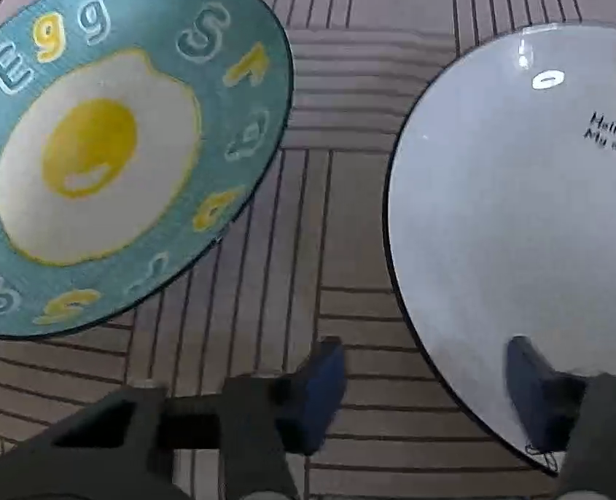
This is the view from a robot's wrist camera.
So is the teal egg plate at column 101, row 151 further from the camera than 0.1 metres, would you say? Yes.
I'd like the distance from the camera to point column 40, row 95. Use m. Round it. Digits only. 0.27
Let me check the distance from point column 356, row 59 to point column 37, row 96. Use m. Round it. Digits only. 0.18
